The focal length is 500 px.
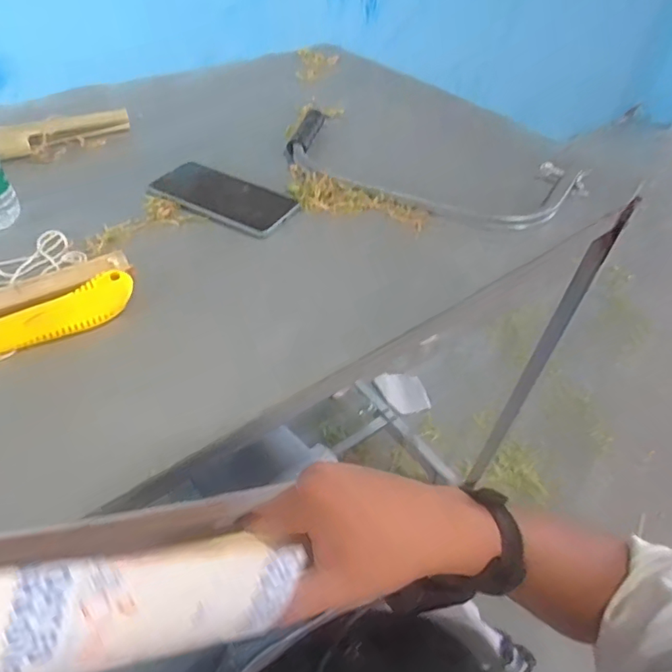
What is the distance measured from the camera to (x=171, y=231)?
0.521 metres

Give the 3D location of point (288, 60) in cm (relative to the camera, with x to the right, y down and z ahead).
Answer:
(-8.2, -47.3, 86.0)

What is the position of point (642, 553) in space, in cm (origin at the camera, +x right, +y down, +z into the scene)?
(22.9, 16.3, 37.5)

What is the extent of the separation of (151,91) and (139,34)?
68.0 centimetres

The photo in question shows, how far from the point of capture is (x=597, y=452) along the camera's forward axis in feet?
4.568

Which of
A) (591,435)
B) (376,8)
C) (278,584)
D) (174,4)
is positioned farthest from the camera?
(376,8)

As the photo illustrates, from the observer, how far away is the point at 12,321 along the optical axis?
391 millimetres

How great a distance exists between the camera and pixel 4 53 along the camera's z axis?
1038 millimetres

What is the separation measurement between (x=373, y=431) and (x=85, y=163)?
934mm

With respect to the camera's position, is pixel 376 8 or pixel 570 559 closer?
pixel 570 559

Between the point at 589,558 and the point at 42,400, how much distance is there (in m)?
0.431

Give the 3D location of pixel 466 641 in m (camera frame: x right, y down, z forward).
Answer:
(0.114, 0.266, 0.436)

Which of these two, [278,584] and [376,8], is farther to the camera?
[376,8]

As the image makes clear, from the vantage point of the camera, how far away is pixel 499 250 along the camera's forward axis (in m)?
0.541

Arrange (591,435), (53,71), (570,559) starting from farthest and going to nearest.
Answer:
(591,435)
(53,71)
(570,559)

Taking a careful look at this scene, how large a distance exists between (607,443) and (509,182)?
3.348 ft

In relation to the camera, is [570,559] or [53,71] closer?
[570,559]

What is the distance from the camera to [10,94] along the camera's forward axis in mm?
1068

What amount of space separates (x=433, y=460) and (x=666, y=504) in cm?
68.5

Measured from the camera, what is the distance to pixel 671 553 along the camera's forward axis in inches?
14.82

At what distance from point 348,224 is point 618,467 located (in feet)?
4.095

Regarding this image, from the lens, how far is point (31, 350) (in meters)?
0.398

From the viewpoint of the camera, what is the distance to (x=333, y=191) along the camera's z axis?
577 mm
